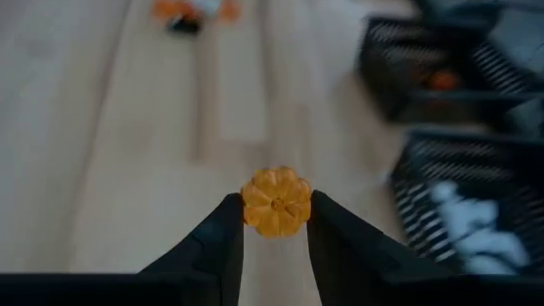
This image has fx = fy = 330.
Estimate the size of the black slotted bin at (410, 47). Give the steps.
True span ≈ 16.2 cm
Opposite edges: (359, 66), (529, 80)
Apparent span = √((529 − 359)² + (80 − 66)²) = 171 px
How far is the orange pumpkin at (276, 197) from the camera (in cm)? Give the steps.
True span ≈ 2.1 cm
Opposite edges: (273, 168), (280, 236)
Apparent span = √((280 − 273)² + (236 − 168)²) = 68 px
Depth = focal length × true span ÷ apparent span = 330 × 2.1 ÷ 68 = 10.2 cm
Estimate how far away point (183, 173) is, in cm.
23.9
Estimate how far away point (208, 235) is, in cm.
7.4
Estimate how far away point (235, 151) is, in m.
0.26
